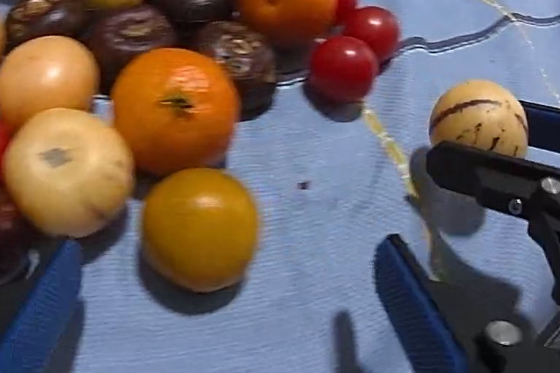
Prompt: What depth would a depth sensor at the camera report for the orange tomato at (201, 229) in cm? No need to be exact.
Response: 12

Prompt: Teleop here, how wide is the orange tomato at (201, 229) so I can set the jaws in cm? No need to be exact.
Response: 3

